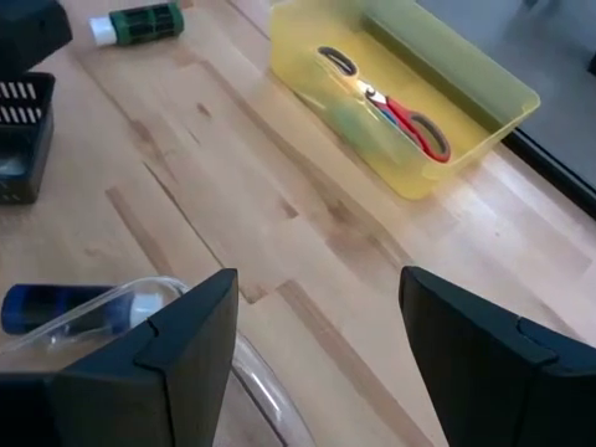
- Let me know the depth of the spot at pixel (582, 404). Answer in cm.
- 5 cm.
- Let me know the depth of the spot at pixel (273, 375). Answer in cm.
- 29 cm.
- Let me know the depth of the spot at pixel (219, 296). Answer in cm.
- 9 cm.
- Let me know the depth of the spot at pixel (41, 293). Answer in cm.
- 26 cm.
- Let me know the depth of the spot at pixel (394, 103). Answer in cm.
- 47 cm.
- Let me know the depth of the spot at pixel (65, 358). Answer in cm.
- 27 cm.
